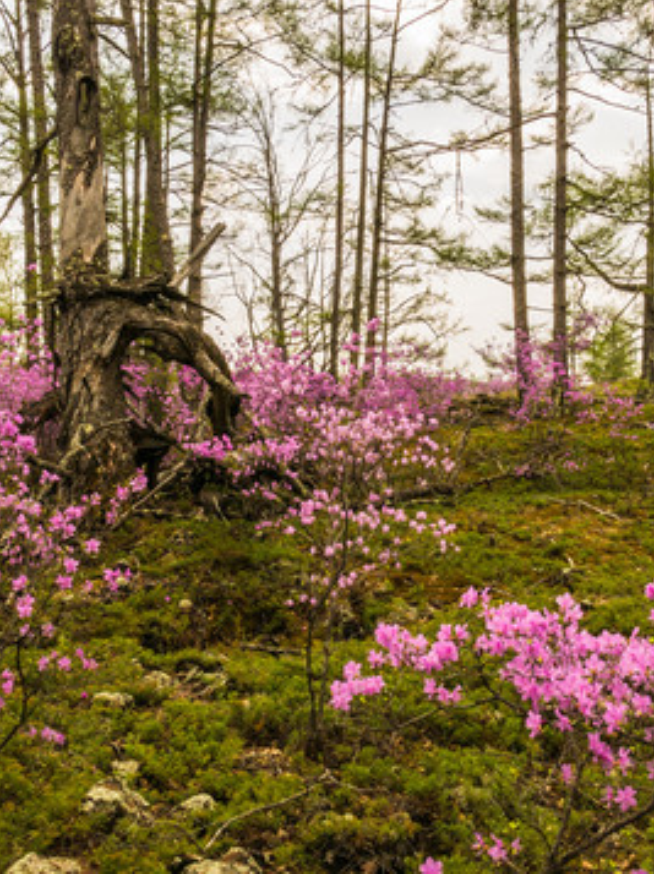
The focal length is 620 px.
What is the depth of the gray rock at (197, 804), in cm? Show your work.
Opposite edges: (180, 809), (214, 799)
True size ≈ 18.4 cm
Size in pixels = √((214 - 180)² + (809 - 799)²) = 35 px
Depth = focal length × true size / size in pixels = 620 × 18.4 / 35 = 325.9 cm
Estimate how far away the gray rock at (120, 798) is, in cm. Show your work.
Opposite edges: (82, 800), (150, 809)
True size ≈ 34.6 cm
Size in pixels = √((150 - 82)² + (809 - 800)²) = 69 px
Depth = focal length × true size / size in pixels = 620 × 34.6 / 69 = 310.9 cm
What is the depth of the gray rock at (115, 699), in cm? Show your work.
Opposite edges: (91, 697), (134, 701)
True size ≈ 27.6 cm
Size in pixels = √((134 - 91)² + (701 - 697)²) = 43 px
Depth = focal length × true size / size in pixels = 620 × 27.6 / 43 = 398.0 cm
